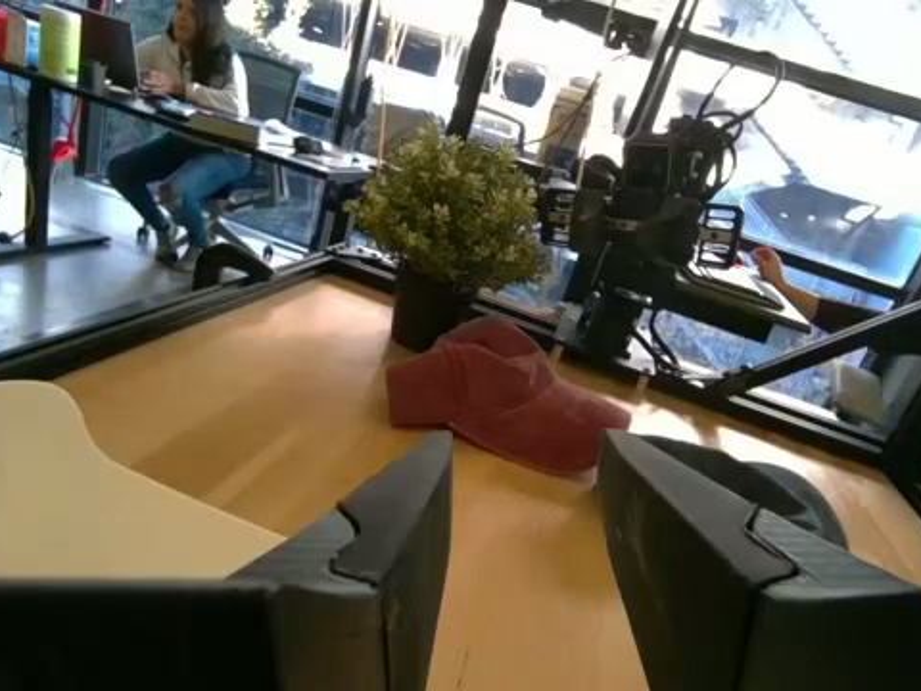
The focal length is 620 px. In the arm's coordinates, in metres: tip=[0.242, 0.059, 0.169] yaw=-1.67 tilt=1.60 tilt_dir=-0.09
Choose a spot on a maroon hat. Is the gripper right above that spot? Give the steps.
Maroon hat: pixel (482, 386)
Going straight down, the gripper lands: below the picture
Gap right in the picture: about 0.037 m
Gap up in the picture: about 0.378 m
Picture right, in the arm's axes = (cos(yaw), sin(yaw)) = (cos(-1.67), sin(-1.67)) = (-0.099, -0.995)
Picture up, in the arm's axes = (-sin(yaw), cos(yaw)) = (0.995, -0.099)
Move = gap right * picture right + gap up * picture up = 0.037 * (-0.099, -0.995) + 0.378 * (0.995, -0.099) = (0.372, -0.074) m
Goal = tip + move = (0.242, 0.059) + (0.372, -0.074) = (0.614, -0.015) m
Length of the move = sqrt(0.372^2 + (-0.074)^2) = 0.379 m
Lined up (within 0.02 m)? 0.379 >= 0.02, so no
